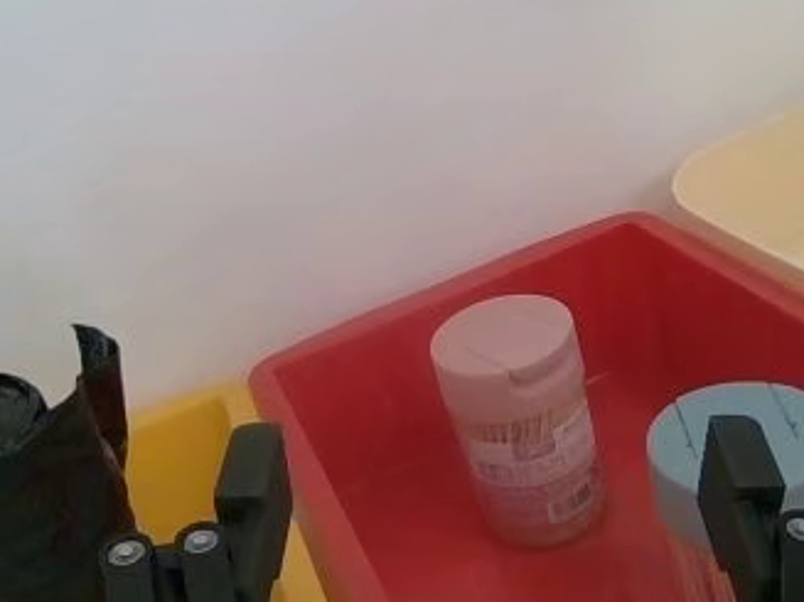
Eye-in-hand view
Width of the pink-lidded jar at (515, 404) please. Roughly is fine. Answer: 5 cm
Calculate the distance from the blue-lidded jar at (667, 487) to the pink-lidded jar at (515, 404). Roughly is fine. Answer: 8 cm
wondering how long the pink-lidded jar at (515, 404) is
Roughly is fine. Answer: 10 cm
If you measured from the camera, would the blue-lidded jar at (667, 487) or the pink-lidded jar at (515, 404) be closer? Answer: the blue-lidded jar
